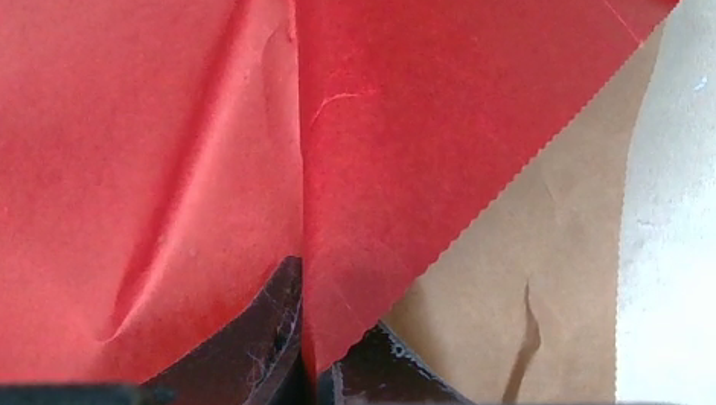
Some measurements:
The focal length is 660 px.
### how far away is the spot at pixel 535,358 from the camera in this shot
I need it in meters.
Roughly 0.214 meters from the viewpoint.

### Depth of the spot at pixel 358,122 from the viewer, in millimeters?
Its depth is about 123 millimeters.

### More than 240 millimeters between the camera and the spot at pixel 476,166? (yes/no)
No

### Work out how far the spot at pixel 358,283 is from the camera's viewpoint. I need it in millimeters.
Maybe 102 millimeters.

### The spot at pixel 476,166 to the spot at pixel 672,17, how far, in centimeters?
Looks like 19.1 centimeters.

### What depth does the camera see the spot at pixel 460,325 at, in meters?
Roughly 0.215 meters from the viewpoint.

